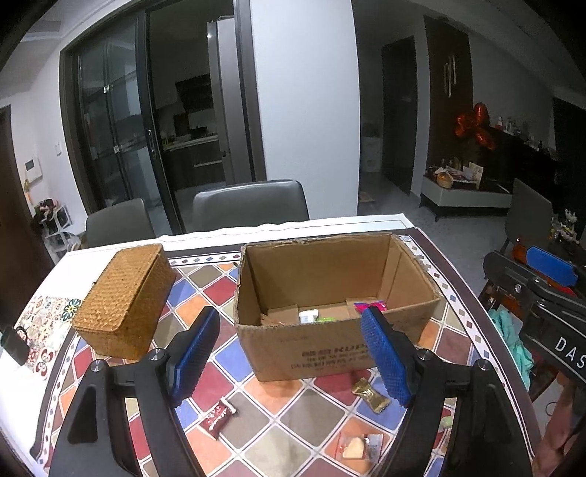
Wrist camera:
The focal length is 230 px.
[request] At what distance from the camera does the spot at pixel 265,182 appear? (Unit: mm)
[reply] 725
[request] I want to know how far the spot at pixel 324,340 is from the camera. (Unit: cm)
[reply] 22
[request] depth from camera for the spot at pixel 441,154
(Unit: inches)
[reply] 80
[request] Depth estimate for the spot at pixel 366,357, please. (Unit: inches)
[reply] 10
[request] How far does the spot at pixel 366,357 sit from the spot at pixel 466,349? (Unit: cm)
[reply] 22
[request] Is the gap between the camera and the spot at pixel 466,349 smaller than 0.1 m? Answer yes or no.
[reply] No.
